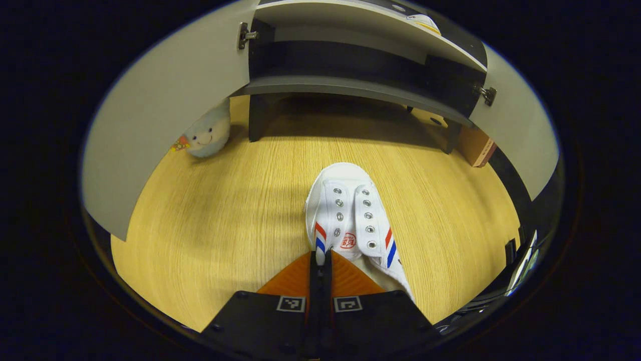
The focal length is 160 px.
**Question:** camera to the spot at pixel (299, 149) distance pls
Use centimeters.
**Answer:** 29.1 centimeters

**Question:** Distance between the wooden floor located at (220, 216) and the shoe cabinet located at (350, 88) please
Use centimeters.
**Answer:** 28.7 centimeters

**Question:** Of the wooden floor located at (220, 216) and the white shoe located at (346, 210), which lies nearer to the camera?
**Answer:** the white shoe

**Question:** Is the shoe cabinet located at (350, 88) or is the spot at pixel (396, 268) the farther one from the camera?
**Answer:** the shoe cabinet located at (350, 88)

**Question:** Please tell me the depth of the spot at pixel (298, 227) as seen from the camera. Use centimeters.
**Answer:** 19.7 centimeters

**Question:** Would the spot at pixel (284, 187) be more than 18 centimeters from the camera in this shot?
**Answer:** yes

